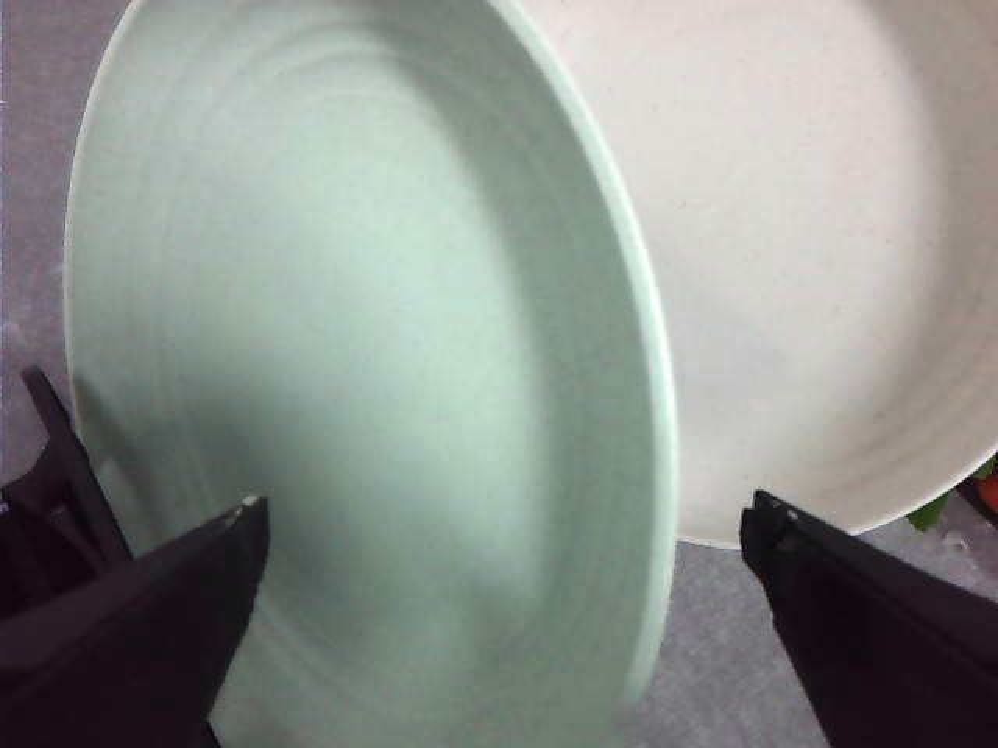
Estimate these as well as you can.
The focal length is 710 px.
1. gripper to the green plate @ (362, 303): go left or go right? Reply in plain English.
The side of the gripper that the green plate @ (362, 303) is on is the left.
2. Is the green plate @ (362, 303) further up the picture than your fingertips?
Yes.
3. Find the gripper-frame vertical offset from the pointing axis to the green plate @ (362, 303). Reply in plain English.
The TCP, moving up or down in the gripper's frame to center on the green plate @ (362, 303), needs to go 2.9 centimetres up.
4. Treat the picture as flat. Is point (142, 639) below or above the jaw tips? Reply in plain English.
Point (142, 639) appears below the jaw tips in the picture.
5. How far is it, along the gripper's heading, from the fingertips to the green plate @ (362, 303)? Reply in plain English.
The forward distance from the fingertips along the tool axis to the green plate @ (362, 303) is 4.7 centimetres.
